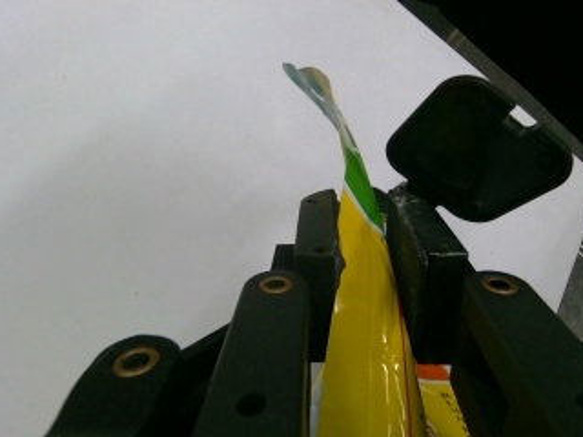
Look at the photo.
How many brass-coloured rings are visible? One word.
Three
Give me the depth of the yellow snack bag seen at x=365, y=308. Reply in plain English.
I'd say 8.9 centimeters.
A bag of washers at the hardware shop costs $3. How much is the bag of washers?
$3
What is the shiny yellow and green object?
a plastic packet
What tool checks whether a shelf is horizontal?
a spirit level
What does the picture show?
A black gripper holds a shiny yellow and green packet upright between its jaws, over a white surface.
